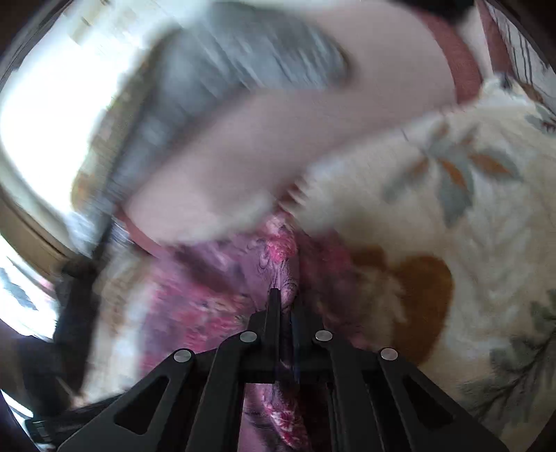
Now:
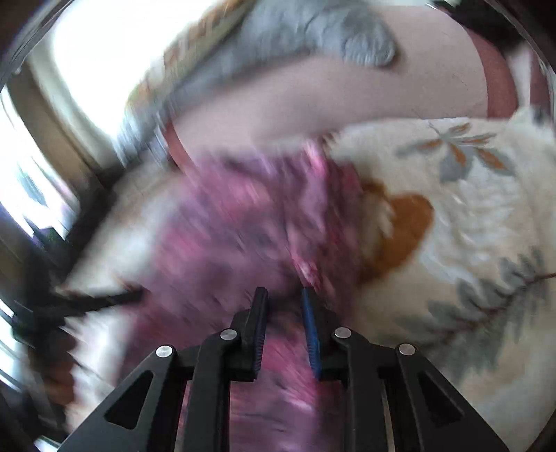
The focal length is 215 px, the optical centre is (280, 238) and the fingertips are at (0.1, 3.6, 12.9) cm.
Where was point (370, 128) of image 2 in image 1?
[340, 164]
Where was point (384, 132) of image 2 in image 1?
[357, 166]
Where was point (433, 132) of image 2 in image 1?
[413, 149]
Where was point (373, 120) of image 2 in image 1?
[338, 150]
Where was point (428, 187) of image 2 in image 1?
[435, 238]
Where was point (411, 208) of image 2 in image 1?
[423, 276]
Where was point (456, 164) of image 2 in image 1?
[456, 189]
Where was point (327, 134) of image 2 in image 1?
[292, 186]
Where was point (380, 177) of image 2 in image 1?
[374, 240]
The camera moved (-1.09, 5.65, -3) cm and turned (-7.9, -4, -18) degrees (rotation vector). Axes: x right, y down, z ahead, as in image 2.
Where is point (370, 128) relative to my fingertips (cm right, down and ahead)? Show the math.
In image 1: (340, 164)
Lens distortion: too large to triangulate
Depth ≈ 22.7 cm
Right of the camera ≈ 11.3 cm
Down from the camera ≈ -13.7 cm
From the fingertips = (right, down, depth) - fingertips = (11.3, -13.7, 22.7) - (0.1, 3.6, 12.9) = (11.2, -17.3, 9.8) cm
Would closing now pinch that exact spot? no
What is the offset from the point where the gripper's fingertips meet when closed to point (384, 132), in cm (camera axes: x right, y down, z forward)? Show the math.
In image 1: (357, 166)
Lens distortion: too large to triangulate
Depth ≈ 20.9 cm
Right of the camera ≈ 12.2 cm
Down from the camera ≈ -12.5 cm
From the fingertips = (right, down, depth) - fingertips = (12.2, -12.5, 20.9) - (0.1, 3.6, 12.9) = (12.1, -16.1, 8.0) cm
Would closing now pinch that exact spot? no
